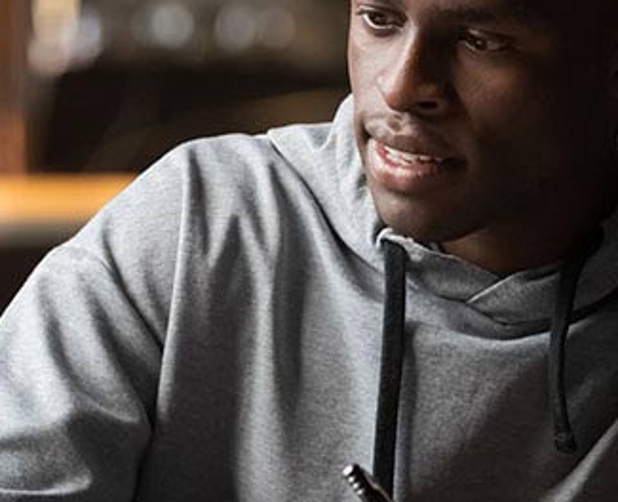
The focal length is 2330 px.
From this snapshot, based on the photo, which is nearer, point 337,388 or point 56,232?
point 337,388

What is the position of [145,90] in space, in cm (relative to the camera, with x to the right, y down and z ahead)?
(-36, -35, 511)

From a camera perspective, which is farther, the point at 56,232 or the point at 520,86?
the point at 56,232

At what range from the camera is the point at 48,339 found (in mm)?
1422

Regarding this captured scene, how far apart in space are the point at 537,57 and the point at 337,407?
250mm

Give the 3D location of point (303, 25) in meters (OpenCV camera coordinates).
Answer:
(-0.01, -0.52, 5.32)

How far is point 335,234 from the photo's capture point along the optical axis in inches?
58.8

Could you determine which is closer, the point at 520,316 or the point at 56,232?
the point at 520,316

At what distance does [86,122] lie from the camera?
5036mm

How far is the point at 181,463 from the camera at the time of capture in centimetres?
145

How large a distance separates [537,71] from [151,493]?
0.36 metres

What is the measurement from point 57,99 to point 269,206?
3.57 meters

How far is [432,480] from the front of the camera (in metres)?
1.42

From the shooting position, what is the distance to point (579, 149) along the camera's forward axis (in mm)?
1431

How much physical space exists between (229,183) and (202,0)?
12.7 ft

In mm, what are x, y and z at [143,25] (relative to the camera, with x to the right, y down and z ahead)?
(-368, -501, 5168)

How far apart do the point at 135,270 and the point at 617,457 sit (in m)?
0.32

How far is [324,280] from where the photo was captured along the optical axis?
1478 millimetres

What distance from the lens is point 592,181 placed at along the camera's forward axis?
1.47 metres

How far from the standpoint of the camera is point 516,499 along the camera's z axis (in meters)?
1.42

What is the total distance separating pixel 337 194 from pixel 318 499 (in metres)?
0.20
